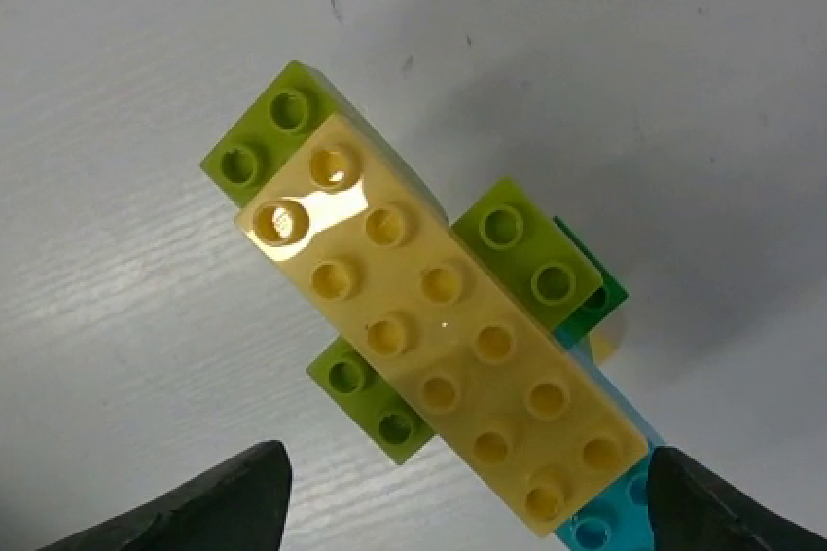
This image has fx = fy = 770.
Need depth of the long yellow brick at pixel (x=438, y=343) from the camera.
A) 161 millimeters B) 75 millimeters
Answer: A) 161 millimeters
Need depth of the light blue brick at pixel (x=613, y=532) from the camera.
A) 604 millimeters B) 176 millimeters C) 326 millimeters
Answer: B) 176 millimeters
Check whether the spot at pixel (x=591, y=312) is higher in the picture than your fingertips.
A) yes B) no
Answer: A) yes
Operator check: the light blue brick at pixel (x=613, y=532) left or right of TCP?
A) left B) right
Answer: B) right
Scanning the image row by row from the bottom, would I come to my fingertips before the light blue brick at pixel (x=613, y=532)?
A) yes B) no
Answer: B) no
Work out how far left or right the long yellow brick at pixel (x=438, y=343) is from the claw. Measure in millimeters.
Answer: Left: 6 millimeters.
